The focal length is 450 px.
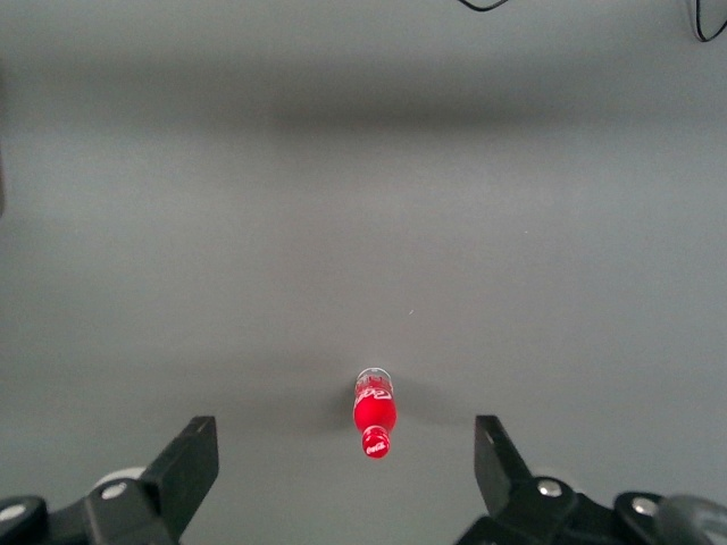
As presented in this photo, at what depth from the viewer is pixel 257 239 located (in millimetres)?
619

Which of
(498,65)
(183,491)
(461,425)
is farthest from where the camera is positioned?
(461,425)

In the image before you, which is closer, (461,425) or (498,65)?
(498,65)

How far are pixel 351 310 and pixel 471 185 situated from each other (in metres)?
0.238

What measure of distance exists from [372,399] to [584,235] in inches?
14.17

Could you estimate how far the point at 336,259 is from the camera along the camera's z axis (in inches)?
24.53

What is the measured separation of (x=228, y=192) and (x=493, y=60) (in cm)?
39.2

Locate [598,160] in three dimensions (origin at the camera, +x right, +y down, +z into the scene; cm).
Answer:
(30.4, -14.5, 60.5)

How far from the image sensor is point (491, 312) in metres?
0.629

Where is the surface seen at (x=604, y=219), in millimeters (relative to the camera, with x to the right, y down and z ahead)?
(317, -67, 612)

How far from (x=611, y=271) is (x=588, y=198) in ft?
0.350

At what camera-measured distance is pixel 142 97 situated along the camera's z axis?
597 mm

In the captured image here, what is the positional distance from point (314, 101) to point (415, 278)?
0.274m

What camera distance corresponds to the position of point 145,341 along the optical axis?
63.4cm

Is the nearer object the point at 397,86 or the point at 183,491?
the point at 183,491

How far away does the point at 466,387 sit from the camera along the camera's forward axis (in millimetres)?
641

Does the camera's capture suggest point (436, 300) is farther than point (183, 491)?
Yes

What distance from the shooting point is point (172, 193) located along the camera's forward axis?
61.1cm

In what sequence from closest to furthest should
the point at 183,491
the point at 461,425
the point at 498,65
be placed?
1. the point at 183,491
2. the point at 498,65
3. the point at 461,425

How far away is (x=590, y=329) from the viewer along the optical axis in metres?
0.630

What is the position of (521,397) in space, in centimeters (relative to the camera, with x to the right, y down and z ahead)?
(21.5, 18.3, 64.2)

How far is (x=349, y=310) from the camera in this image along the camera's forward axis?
0.630m

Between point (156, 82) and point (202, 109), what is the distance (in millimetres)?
68
